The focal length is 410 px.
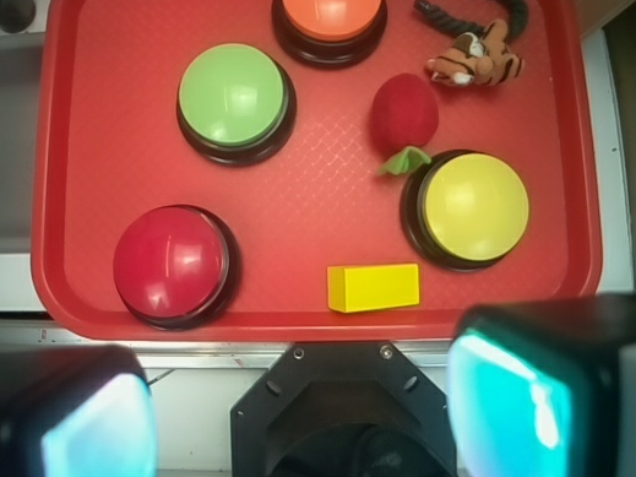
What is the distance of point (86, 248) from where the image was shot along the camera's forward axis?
283 mm

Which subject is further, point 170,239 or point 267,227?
point 267,227

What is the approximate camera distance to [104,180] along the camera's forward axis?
28.6cm

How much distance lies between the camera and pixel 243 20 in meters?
0.30

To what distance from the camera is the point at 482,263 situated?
0.27m

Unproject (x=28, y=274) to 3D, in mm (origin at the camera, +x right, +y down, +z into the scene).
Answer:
(-213, 27, 283)

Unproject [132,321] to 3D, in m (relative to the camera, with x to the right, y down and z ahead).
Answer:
(-0.127, 0.058, 0.273)

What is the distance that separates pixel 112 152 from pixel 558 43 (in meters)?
0.35

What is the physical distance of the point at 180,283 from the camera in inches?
9.70

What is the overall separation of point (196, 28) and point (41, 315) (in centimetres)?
24.4

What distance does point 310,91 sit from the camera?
298mm

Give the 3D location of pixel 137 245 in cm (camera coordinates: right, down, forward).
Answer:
(-11.3, 0.5, 24.9)

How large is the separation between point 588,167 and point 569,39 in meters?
0.10

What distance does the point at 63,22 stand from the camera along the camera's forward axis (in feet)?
0.94

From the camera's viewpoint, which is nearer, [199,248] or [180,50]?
[199,248]

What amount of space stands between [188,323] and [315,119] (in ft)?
0.55

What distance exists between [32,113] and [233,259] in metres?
0.20

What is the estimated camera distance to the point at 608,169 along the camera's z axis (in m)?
0.31

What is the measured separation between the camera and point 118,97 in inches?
11.46

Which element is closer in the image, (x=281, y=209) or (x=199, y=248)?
(x=199, y=248)

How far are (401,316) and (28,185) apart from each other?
0.29 metres
